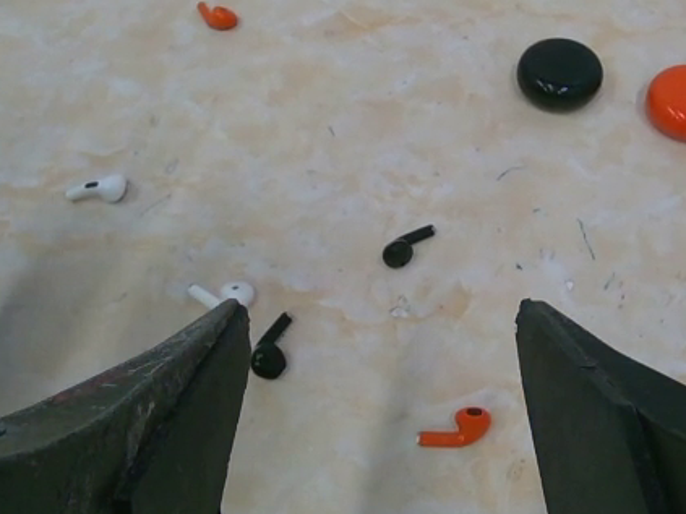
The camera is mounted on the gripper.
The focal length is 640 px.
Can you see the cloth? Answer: No
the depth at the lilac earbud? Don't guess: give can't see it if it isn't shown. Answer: can't see it
Do you see a black round case anywhere? Answer: Yes
Where in the image do you see a red earbud, and how far from the camera (in centimeters)? Don't guess: give can't see it if it isn't shown. Answer: <474, 425>, 26.5 cm
